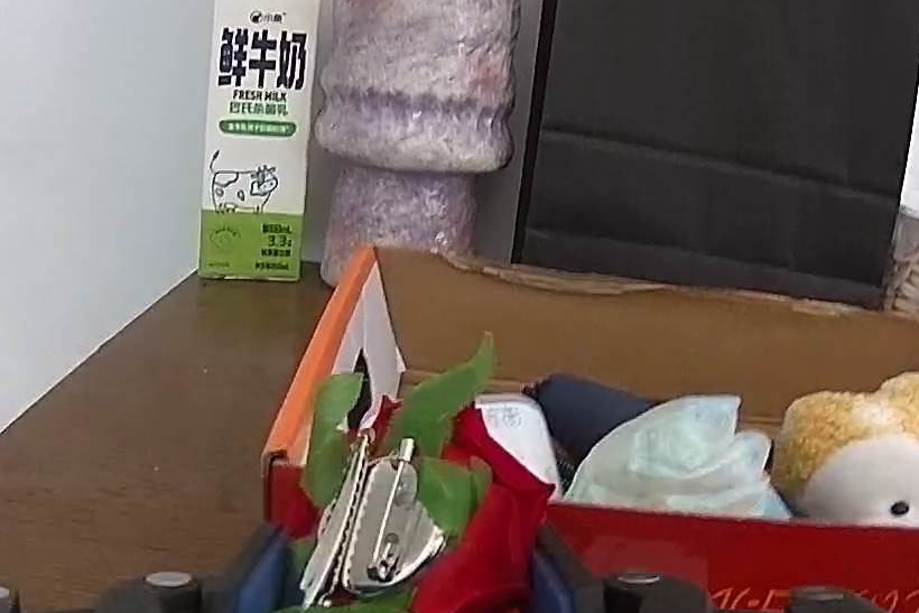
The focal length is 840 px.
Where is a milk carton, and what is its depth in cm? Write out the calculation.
Location: (262, 113)
Edges: (207, 111), (309, 117)
Span in pixels = √((309 − 207)² + (117 − 111)²) = 102 px
Physical span ≈ 6.9 cm
Distance = focal length × physical span ÷ span in pixels = 840 × 6.9 ÷ 102 = 56.8 cm
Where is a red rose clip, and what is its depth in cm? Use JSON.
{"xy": [414, 539], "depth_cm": 13.5}
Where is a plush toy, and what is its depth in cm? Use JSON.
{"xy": [896, 466], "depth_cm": 25.6}
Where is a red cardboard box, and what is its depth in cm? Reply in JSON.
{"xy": [750, 562], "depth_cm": 19.5}
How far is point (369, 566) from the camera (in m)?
0.133
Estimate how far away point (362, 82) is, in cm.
50.4
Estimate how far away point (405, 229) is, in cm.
54.4
